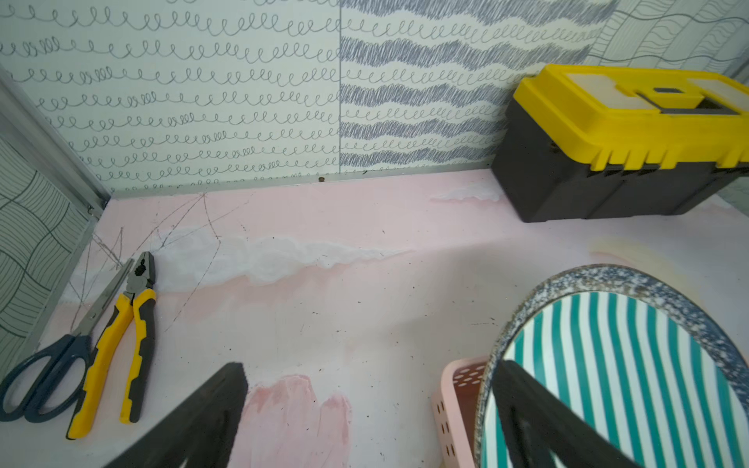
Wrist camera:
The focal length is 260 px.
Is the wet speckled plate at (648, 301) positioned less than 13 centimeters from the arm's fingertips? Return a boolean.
false

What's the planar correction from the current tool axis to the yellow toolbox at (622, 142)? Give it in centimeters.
right: 30 centimeters, then up: 3 centimeters

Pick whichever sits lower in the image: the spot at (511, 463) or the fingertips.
the spot at (511, 463)

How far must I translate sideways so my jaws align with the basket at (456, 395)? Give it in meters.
right: 0.07 meters

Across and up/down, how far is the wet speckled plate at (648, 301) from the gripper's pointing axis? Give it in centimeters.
right: 25 centimeters, then down: 7 centimeters

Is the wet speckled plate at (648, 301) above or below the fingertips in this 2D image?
above

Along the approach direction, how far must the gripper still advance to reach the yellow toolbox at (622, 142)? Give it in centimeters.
approx. 25 centimeters

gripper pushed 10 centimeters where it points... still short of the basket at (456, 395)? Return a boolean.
false

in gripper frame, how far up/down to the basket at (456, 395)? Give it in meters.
down: 0.12 meters

